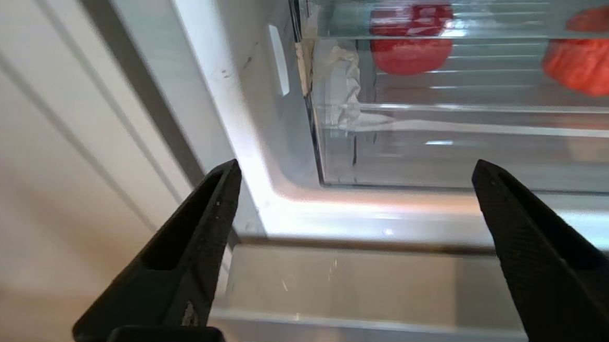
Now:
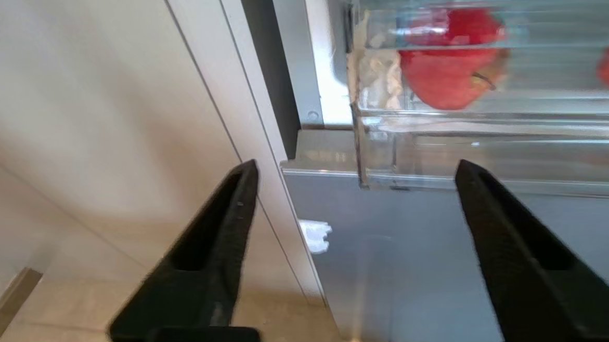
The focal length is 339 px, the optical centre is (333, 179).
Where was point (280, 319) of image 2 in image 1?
out of view
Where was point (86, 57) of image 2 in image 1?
out of view
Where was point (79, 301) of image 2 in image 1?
out of view
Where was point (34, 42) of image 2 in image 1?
out of view
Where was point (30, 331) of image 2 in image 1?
out of view
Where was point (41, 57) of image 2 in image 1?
out of view
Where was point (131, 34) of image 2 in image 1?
out of view
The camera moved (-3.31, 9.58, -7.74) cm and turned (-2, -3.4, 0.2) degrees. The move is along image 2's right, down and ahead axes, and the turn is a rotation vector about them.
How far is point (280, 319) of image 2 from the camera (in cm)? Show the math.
In image 1: out of view, so can't triangulate
Depth: about 99.2 cm
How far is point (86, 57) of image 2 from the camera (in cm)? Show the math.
In image 1: out of view, so can't triangulate
Depth: about 35.6 cm
